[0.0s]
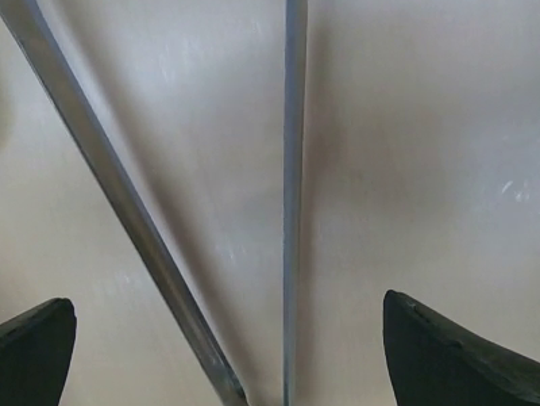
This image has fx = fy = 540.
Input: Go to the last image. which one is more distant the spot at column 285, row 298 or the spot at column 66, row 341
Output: the spot at column 285, row 298
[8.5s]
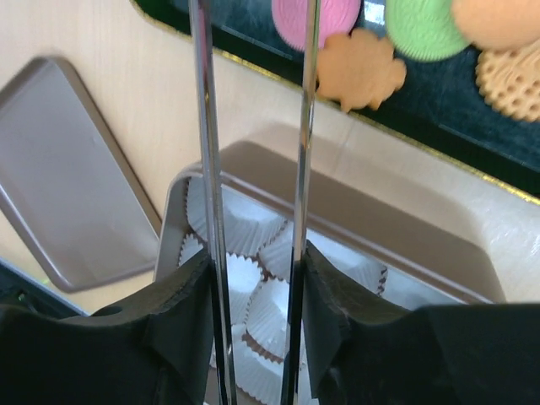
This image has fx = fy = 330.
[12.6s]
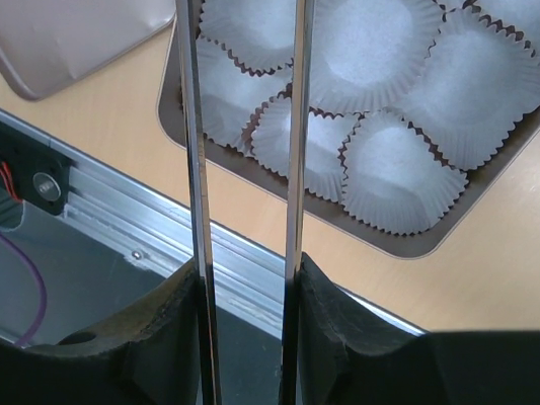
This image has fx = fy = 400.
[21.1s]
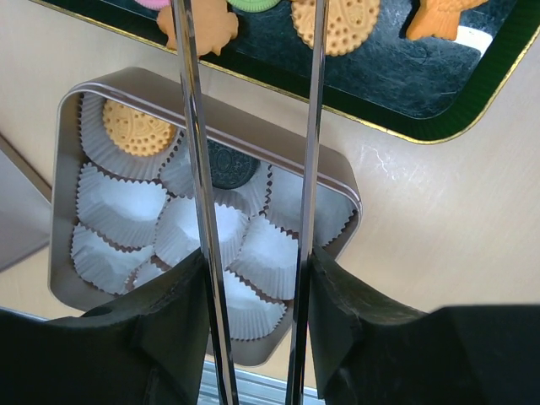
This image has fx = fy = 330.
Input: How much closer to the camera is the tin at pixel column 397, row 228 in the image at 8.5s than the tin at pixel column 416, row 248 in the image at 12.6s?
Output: 10.3 centimetres
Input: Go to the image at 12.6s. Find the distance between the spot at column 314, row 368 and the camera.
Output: 8.8 centimetres
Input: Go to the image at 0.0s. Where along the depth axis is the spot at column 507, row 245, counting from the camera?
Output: 19.1 centimetres
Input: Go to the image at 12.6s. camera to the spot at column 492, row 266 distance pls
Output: 28.2 centimetres
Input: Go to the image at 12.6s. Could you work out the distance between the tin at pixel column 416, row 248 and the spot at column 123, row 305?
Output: 32.0 centimetres
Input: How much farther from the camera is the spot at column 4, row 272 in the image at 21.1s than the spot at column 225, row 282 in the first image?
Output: 11.4 centimetres
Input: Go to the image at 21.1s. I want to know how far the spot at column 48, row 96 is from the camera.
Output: 23.3 centimetres
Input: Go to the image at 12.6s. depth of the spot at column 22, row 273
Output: 47.2 centimetres
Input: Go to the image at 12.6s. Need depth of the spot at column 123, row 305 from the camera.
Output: 43.9 centimetres
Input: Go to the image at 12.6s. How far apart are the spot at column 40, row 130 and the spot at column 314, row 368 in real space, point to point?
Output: 36.1 centimetres
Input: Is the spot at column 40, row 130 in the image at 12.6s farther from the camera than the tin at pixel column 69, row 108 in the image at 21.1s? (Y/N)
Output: Y
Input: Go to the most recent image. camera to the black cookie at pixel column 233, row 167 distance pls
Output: 23.2 centimetres
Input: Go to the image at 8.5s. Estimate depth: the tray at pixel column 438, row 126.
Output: 16.3 centimetres
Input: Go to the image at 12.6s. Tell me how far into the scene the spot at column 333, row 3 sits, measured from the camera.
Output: 22.5 centimetres
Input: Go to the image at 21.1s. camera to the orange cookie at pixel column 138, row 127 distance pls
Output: 22.4 centimetres
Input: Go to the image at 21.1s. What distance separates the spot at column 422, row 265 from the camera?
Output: 27.7 centimetres
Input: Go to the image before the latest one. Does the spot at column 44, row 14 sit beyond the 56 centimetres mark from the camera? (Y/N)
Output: N
